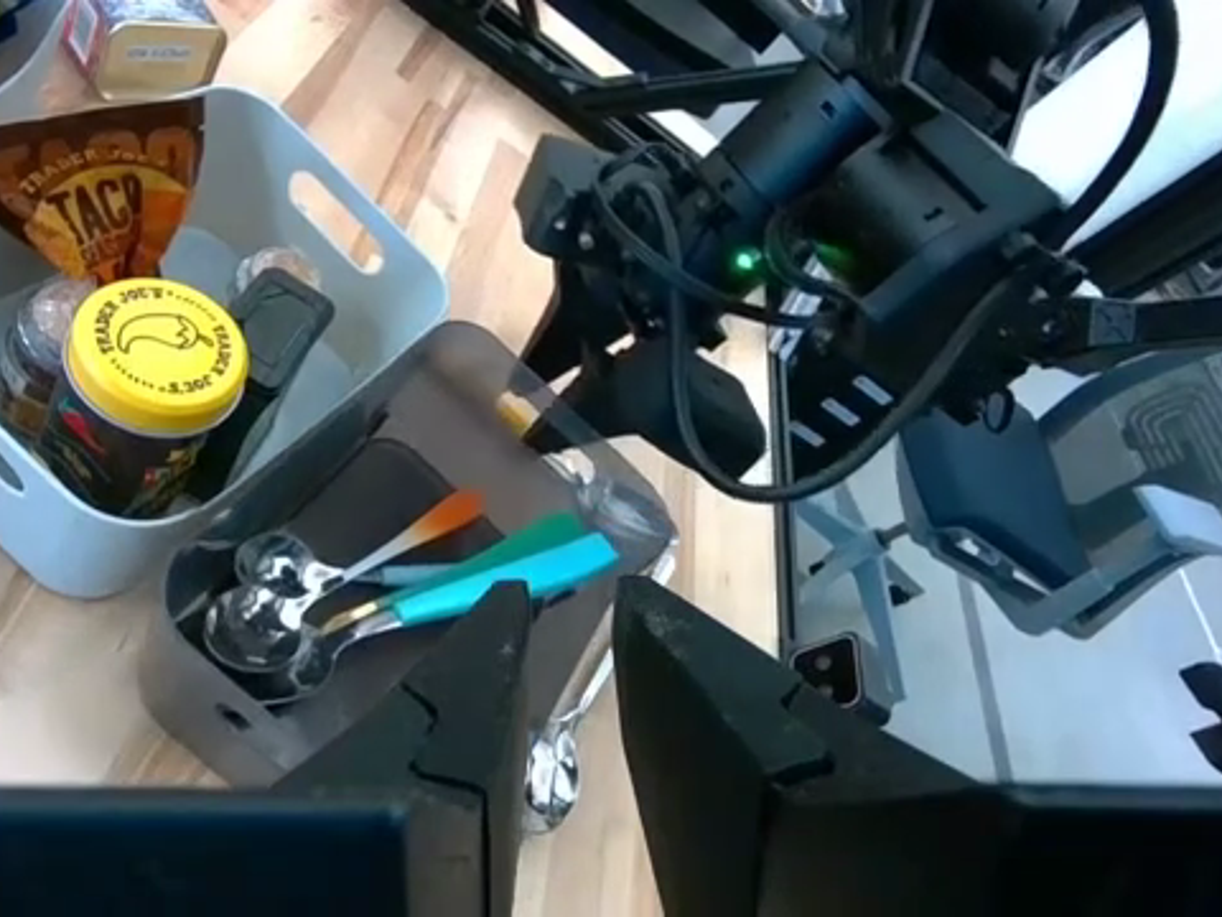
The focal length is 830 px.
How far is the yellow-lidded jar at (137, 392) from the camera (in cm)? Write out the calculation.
True size ≈ 4.3 cm
Edges: (66, 347), (205, 436)
Apparent size = √((205 − 66)² + (436 − 347)²) = 165 px
Depth = focal length × true size / apparent size = 830 × 4.3 / 165 = 21.6 cm
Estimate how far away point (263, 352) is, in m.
0.282
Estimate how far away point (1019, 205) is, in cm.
26.0
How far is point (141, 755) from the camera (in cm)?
27.5
